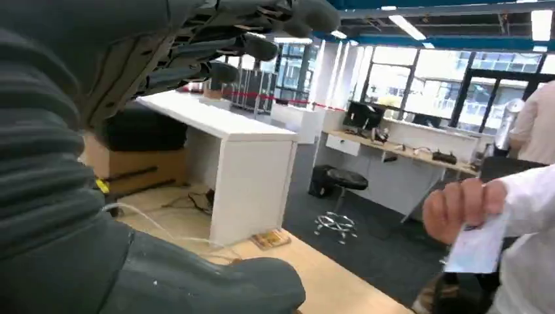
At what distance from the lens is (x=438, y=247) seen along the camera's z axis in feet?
6.975

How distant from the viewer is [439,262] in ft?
6.298
